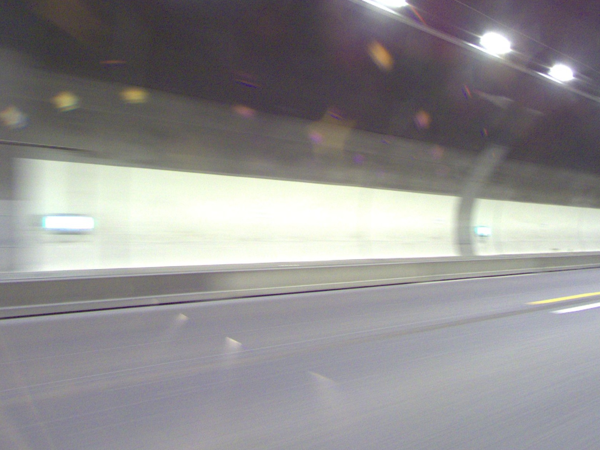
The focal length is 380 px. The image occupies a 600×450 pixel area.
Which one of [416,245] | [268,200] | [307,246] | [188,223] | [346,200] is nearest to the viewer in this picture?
[188,223]

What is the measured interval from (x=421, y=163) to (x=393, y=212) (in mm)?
2446

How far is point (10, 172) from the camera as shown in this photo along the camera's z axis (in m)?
9.81

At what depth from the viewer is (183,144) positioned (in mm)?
11745

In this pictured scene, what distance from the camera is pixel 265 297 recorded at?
25.7 ft

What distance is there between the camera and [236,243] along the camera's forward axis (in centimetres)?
1333

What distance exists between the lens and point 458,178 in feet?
62.5

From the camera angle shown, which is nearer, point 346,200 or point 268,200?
point 268,200

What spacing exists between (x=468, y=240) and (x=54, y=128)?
19123 millimetres

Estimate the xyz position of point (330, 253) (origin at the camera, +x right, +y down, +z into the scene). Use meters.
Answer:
(1.20, 1.10, 15.40)

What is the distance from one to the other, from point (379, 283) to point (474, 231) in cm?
1355

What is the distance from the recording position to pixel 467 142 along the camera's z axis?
57.7 ft

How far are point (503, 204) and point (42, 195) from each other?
22.0 m

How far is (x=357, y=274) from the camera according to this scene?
30.3 ft

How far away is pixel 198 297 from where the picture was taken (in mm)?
7089

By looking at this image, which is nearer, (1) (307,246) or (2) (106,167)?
(2) (106,167)

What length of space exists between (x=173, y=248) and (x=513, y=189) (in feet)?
62.2

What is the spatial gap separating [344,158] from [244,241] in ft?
16.6

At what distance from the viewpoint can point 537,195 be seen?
2337 centimetres

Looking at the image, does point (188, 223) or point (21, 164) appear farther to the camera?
point (188, 223)

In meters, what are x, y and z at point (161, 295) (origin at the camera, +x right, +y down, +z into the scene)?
(-2.51, 1.23, 6.77)

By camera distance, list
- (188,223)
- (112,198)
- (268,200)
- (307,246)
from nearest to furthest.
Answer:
(112,198)
(188,223)
(268,200)
(307,246)

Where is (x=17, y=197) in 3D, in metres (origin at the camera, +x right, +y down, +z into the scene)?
(-7.60, -0.71, 9.98)
